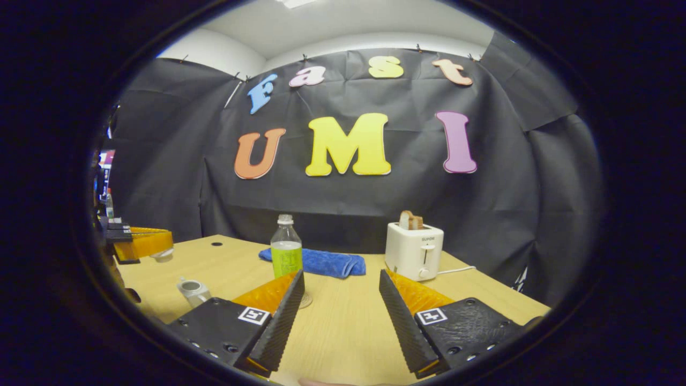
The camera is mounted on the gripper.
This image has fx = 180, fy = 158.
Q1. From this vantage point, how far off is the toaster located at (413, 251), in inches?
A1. About 14.7 inches.

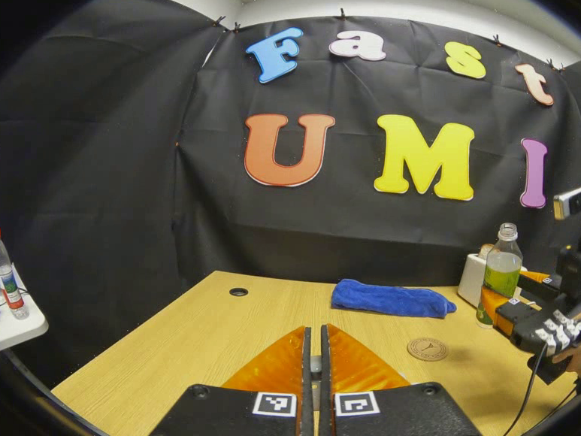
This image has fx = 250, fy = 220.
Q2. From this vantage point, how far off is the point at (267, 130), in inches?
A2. About 30.3 inches.

